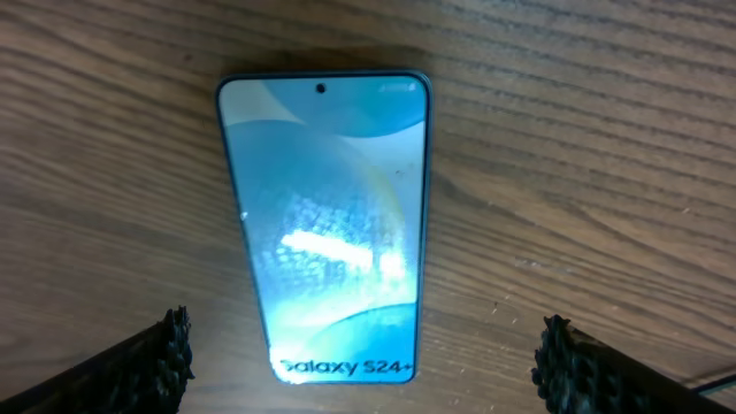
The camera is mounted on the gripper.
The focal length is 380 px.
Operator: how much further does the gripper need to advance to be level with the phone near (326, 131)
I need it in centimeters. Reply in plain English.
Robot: Along the tool axis, the phone near (326, 131) sits beyond the tool tip by 6.0 cm.
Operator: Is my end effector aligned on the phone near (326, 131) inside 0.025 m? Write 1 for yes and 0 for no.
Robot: 0
